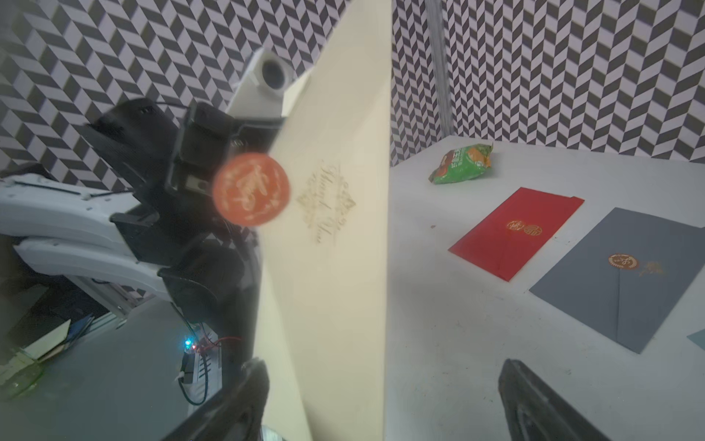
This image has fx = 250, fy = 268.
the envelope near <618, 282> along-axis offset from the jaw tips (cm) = 17
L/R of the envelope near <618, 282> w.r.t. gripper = right
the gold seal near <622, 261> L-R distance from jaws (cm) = 32 to the right
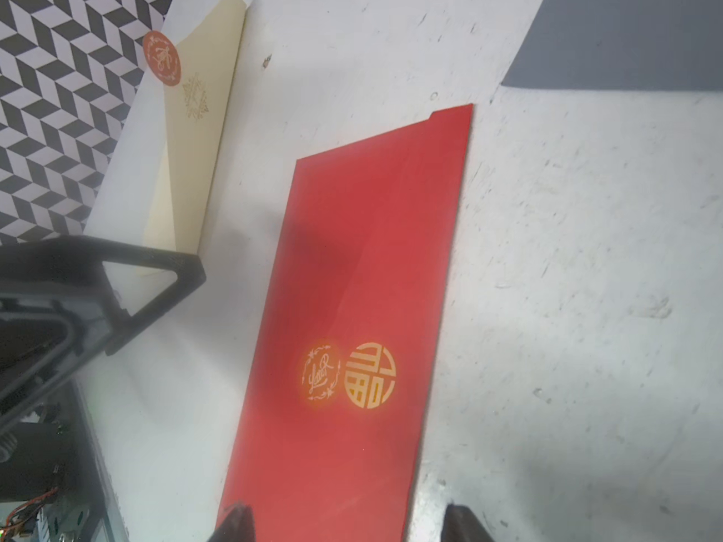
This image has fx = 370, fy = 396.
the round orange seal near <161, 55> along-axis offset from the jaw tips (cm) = 22
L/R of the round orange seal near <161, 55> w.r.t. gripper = left
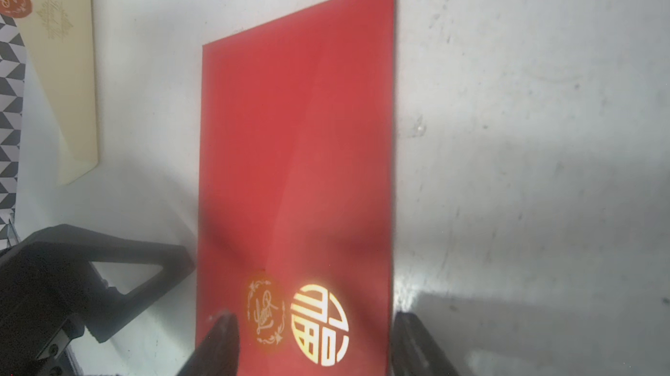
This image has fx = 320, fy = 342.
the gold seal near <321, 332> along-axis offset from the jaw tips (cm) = 1
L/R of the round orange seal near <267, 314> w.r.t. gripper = left
